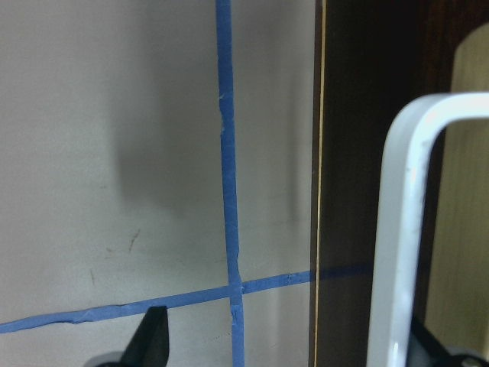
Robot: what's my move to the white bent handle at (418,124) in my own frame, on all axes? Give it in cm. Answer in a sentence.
4.7 cm right, 8.2 cm up and 2.9 cm back to get there.
